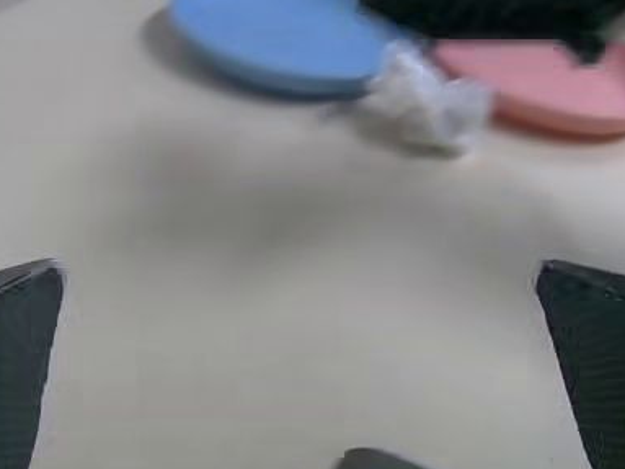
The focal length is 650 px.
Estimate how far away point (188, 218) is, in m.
0.33
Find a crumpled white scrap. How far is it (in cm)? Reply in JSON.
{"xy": [425, 105], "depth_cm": 39.6}
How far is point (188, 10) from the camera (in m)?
0.51
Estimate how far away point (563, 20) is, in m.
0.22
